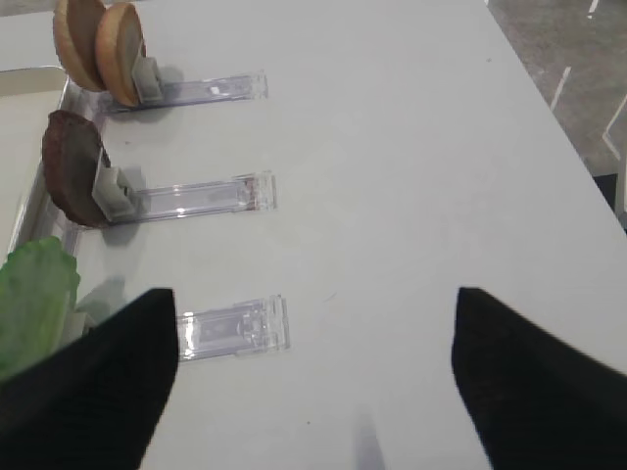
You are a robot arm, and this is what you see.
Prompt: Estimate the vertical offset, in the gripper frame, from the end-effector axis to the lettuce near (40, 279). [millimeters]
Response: 73 mm down

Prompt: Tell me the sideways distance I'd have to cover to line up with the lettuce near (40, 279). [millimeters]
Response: 166 mm to the left

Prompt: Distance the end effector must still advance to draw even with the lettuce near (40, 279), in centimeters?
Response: roughly 15.5 cm

